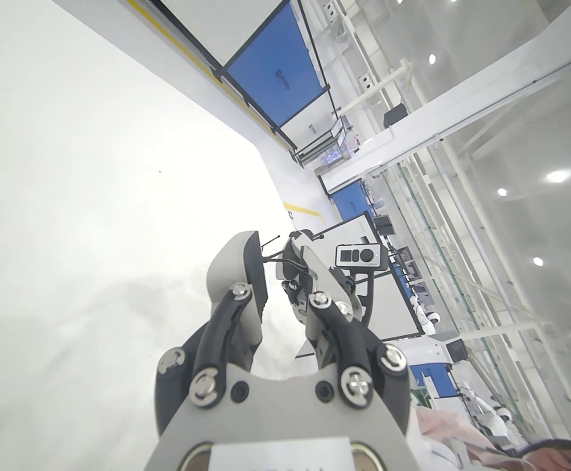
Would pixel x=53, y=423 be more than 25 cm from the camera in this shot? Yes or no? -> No
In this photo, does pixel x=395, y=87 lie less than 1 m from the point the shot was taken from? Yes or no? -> No
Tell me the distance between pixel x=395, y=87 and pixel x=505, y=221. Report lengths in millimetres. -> 2782 mm
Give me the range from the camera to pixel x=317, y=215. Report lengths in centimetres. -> 272.3 cm
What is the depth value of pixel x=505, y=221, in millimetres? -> 3061 mm
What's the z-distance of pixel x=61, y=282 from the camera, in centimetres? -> 15.6 cm
